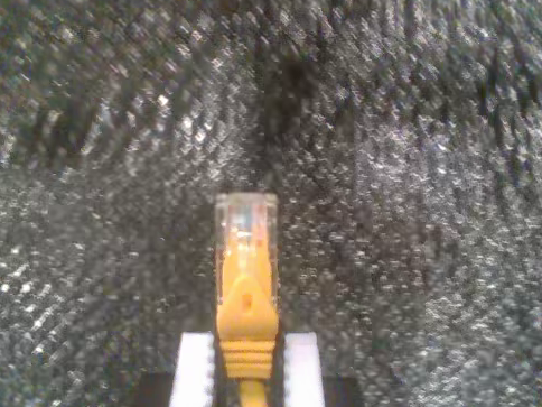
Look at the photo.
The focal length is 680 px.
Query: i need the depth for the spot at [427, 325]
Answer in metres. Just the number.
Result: 0.339
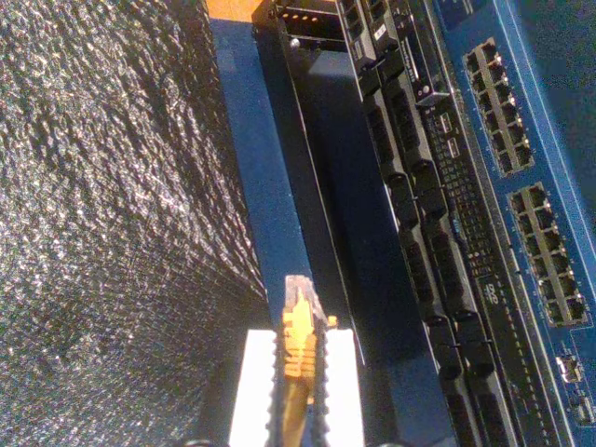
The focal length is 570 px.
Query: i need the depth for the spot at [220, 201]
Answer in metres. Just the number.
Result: 0.477
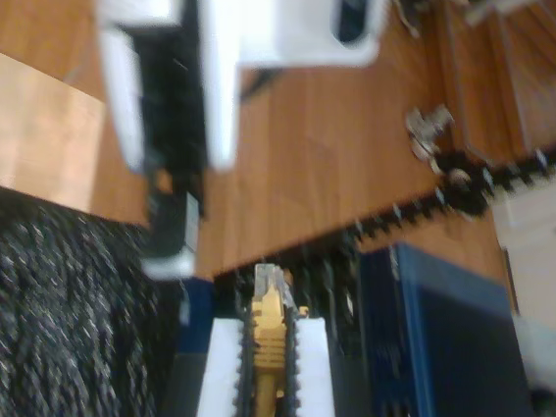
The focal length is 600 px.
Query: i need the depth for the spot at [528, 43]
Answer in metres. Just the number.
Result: 3.407
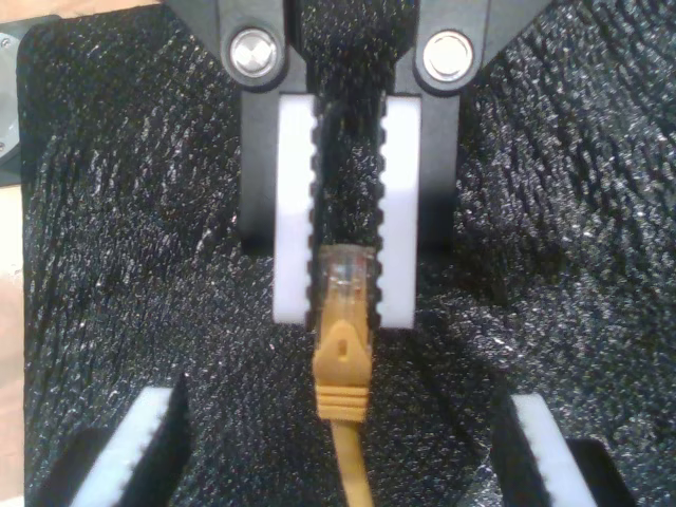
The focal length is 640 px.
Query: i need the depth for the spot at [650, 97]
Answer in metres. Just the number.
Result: 0.386
